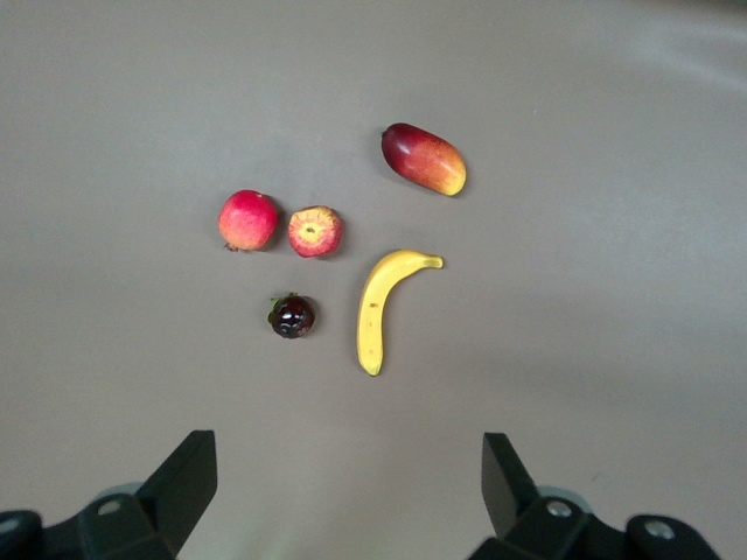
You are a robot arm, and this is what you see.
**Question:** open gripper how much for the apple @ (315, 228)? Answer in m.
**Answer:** It's about 0.069 m across.

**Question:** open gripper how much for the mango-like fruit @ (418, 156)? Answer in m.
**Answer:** It's about 0.063 m across.

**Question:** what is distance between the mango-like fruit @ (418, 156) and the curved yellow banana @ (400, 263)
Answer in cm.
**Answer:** About 13.9 cm.

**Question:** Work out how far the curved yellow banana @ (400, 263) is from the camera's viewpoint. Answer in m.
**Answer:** 0.607 m from the camera.

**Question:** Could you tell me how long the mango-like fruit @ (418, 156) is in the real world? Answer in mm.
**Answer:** About 118 mm, I think.

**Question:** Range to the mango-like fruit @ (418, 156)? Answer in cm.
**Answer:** Maybe 56.2 cm.

